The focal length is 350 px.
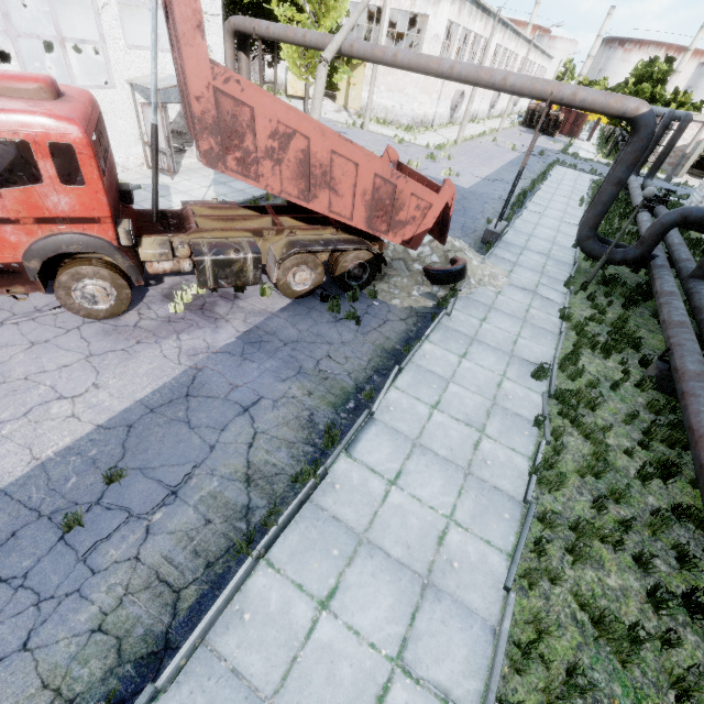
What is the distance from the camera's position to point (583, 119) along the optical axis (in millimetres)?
49938

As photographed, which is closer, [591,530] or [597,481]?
[591,530]

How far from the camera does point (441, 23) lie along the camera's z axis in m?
28.5

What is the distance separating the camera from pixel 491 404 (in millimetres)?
7465

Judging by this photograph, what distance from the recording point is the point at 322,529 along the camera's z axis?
505 centimetres

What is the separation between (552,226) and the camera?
58.3ft

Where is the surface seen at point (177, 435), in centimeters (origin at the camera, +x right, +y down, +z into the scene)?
(-287, 137, 580)

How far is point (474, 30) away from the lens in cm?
3444

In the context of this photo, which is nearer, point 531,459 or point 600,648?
point 600,648

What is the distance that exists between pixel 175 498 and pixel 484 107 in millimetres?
60630

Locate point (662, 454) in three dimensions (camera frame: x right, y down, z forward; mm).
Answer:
(5997, 1985, 6793)

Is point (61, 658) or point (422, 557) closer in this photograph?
point (61, 658)

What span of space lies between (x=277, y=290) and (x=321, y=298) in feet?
3.89

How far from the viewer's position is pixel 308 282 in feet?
29.9

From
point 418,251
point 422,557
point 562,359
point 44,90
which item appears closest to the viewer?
point 422,557

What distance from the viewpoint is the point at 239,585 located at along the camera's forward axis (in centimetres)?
434

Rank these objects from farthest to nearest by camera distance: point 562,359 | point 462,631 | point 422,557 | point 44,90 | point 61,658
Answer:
point 562,359, point 44,90, point 422,557, point 462,631, point 61,658

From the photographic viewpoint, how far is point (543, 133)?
49781 mm

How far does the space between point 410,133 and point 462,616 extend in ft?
116

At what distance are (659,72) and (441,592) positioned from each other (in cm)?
5231

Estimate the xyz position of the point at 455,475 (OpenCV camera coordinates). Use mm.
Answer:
(1790, 2131, 6062)

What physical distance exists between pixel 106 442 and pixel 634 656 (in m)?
7.87

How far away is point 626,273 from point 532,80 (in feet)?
27.5
